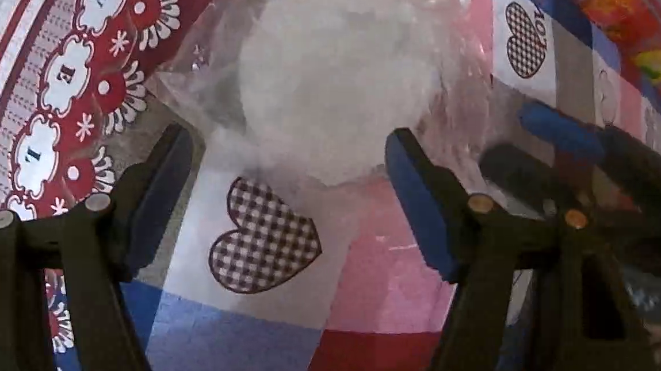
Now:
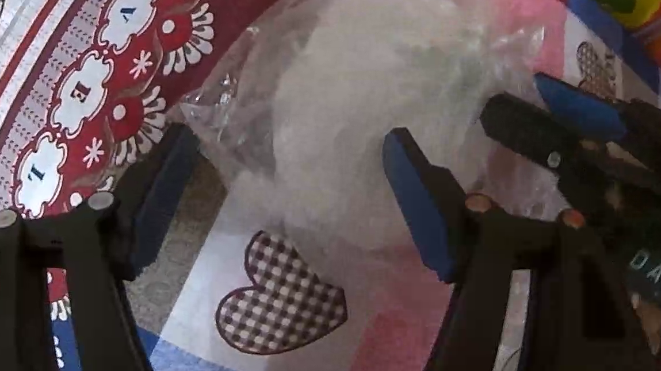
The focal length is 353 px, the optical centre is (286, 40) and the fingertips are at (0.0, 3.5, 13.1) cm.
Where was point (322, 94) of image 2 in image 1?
[277, 55]
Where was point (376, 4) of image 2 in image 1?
out of view
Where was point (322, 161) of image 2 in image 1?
[283, 112]
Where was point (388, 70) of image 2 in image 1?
[332, 32]
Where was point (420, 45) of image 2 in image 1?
[361, 10]
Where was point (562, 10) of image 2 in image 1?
out of view
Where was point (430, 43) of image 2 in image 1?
[370, 8]
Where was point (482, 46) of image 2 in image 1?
[415, 8]
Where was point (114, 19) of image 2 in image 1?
[89, 5]
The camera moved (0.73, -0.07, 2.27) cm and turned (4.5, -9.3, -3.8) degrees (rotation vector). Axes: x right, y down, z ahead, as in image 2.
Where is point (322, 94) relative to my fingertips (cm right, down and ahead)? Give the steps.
Match in image 1: (277, 55)
Lens distortion: small
Without the rotation = (277, 55) rotated by (-4.5, 9.3, 3.8) degrees = (333, 85)
Disparity in x = 333 − 322 = 11 px
Pixels from centre = 333 − 286 = 47 px
Depth = (focal length × move right − pixels from centre × move ahead) ÷ disparity = (353 × 0.73 − 47 × 2.27) ÷ 11 = (257.69 − 106.69) ÷ 11 = 151 ÷ 11 = 13.7 cm
Right of the camera = (x − centre x) × depth ÷ focal length = (322 − 286) × 13.7 ÷ 353 = 1.4 cm
Down from the camera = (y − centre y) × depth ÷ focal length = (94 − 40) × 13.7 ÷ 353 = 2.1 cm
Offset = (right, down, depth) − fingertips = (1.4, 2.1, 13.7) − (0.0, 3.5, 13.1) = (1.4, -1.4, 0.6) cm
Between the fingers? maybe
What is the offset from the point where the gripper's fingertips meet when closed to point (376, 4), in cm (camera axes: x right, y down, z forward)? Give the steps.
Match in image 1: out of view, so can't triangulate
Depth ≈ 14.7 cm
Right of the camera ≈ 3.9 cm
Down from the camera ≈ -1.5 cm
Offset = (right, down, depth) − fingertips = (3.9, -1.5, 14.7) − (0.0, 3.5, 13.1) = (3.9, -5.0, 1.6) cm
Between the fingers? no
